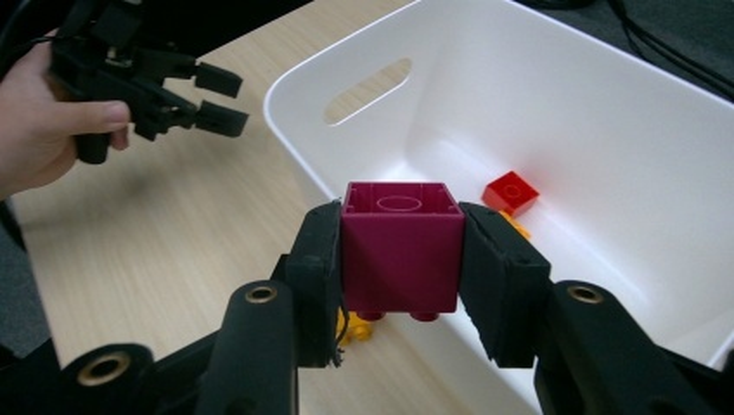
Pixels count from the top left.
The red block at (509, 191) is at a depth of 0.31 m.
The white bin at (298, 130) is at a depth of 0.25 m.
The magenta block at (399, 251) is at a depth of 0.09 m.
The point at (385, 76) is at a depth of 0.43 m.
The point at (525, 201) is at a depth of 0.30 m.
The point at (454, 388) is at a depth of 0.24 m.
